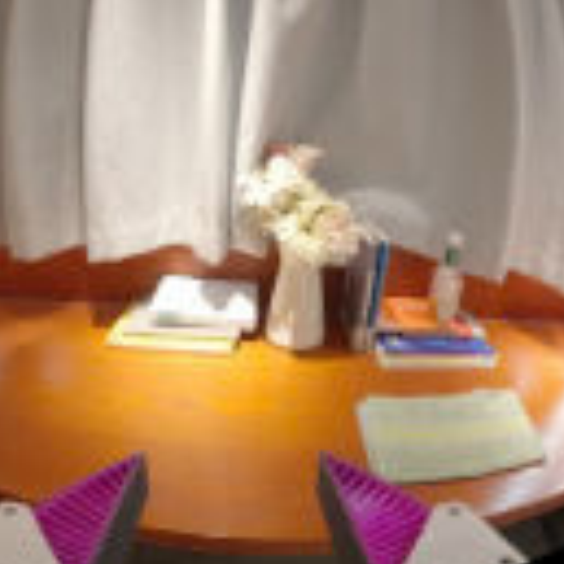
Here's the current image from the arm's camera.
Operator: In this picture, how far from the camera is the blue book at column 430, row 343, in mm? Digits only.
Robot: 786
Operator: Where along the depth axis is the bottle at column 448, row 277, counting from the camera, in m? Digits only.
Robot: 0.772
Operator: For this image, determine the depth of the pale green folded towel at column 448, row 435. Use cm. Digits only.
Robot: 56.0
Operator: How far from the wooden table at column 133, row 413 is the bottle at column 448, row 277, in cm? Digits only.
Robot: 67.6
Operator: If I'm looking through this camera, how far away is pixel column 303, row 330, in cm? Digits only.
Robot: 77.7
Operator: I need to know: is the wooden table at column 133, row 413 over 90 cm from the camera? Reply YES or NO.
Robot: NO.
